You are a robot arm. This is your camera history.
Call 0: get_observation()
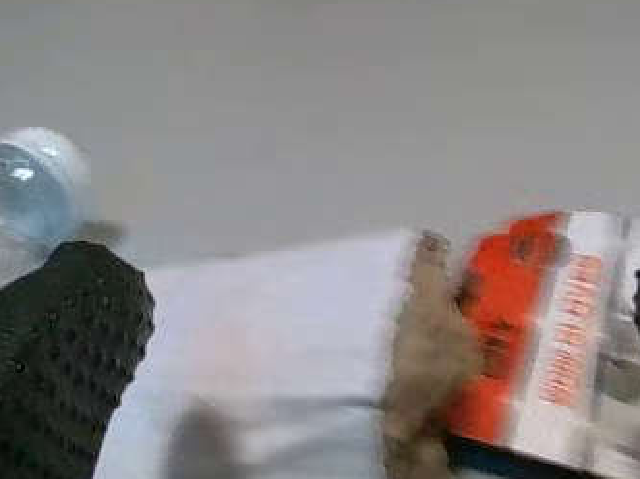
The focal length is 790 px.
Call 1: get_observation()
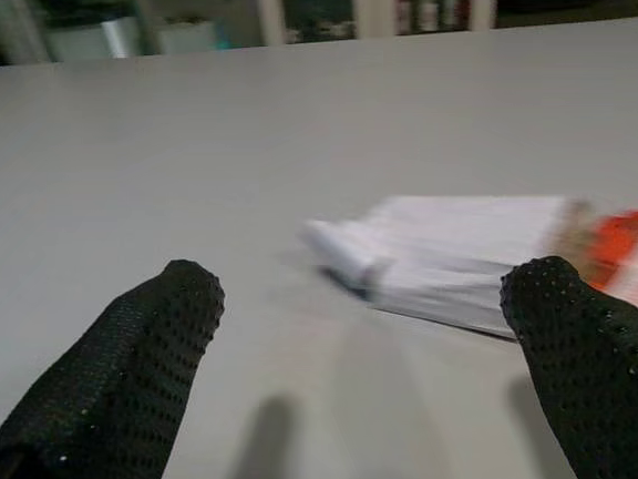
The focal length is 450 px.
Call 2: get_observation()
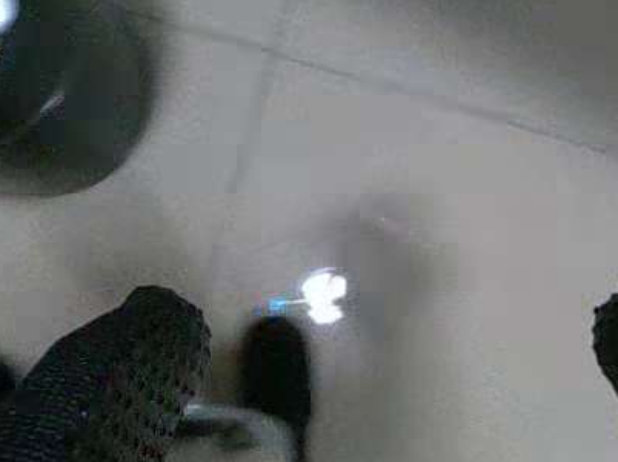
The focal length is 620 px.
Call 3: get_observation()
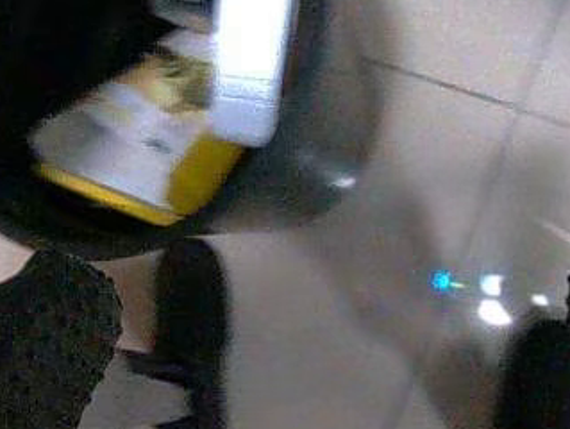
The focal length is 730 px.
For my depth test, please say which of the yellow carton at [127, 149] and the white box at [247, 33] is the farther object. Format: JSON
{"answer": "yellow carton"}
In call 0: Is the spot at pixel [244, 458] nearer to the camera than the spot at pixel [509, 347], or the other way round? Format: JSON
{"answer": "spot at pixel [244, 458]"}
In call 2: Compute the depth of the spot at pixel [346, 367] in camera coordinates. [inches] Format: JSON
{"answer_in": 23.1}
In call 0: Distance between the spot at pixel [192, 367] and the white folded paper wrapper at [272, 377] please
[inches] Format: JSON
{"answer_in": 0.7}
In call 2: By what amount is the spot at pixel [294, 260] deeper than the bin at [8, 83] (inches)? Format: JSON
{"answer_in": 9.3}
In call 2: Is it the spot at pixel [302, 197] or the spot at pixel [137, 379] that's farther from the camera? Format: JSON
{"answer": "spot at pixel [302, 197]"}
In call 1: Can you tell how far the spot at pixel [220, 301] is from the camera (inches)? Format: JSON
{"answer_in": 4.1}
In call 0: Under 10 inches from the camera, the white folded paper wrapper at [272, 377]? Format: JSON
{"answer": true}
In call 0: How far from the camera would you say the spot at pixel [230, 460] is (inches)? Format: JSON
{"answer_in": 5.4}
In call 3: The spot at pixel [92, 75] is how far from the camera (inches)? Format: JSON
{"answer_in": 20.6}
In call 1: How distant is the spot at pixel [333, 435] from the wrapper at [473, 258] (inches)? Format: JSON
{"answer_in": 2.8}
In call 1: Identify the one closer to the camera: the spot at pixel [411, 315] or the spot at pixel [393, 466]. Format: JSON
{"answer": "spot at pixel [393, 466]"}
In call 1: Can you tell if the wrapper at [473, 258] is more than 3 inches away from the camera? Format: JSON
{"answer": true}
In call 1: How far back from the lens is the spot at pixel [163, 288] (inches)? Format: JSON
{"answer_in": 3.2}
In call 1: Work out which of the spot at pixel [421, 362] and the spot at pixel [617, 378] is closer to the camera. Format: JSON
{"answer": "spot at pixel [617, 378]"}
